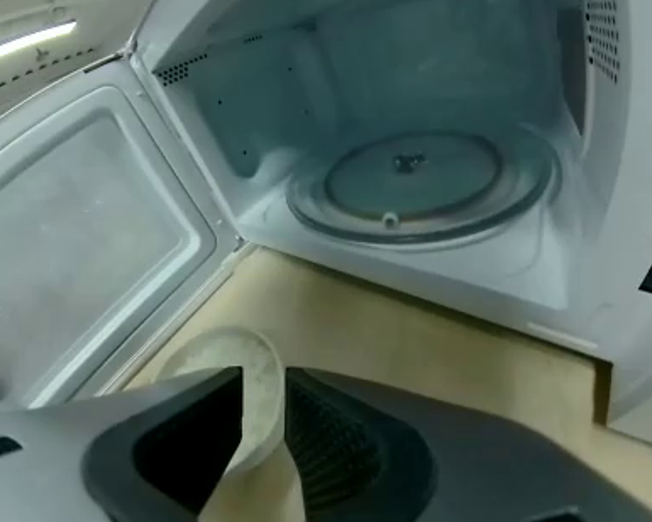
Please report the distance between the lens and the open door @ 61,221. 5.6 inches
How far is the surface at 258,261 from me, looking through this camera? 11.4 inches
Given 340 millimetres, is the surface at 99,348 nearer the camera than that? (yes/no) Yes
